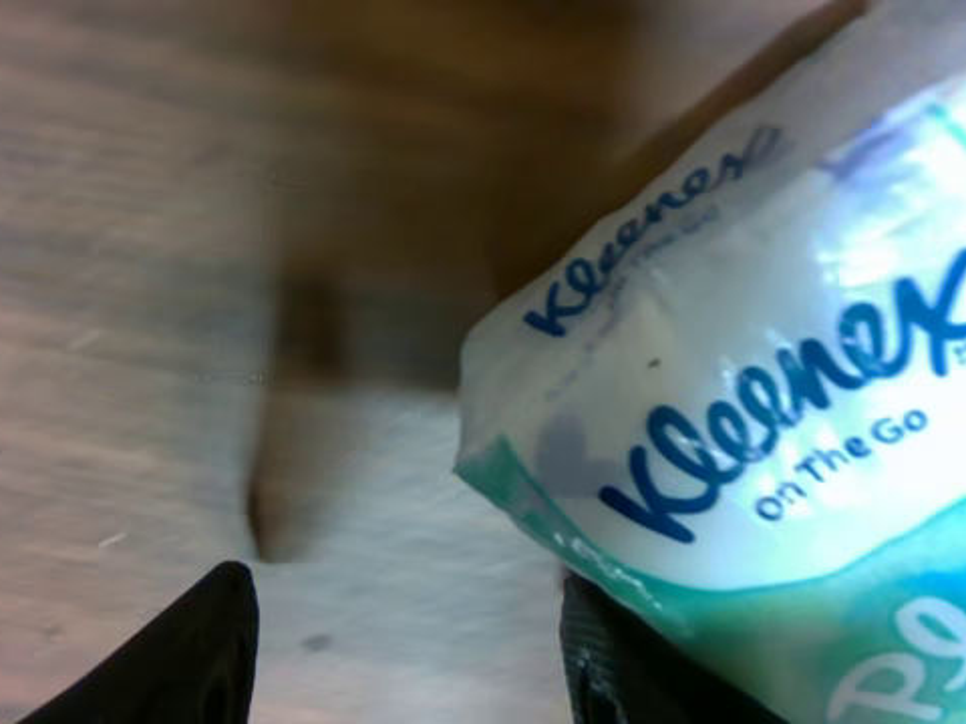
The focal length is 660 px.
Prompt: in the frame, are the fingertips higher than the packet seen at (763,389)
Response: no

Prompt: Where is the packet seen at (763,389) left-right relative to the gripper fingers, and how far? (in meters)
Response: 0.031 meters right

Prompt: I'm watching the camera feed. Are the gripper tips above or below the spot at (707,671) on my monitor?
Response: above

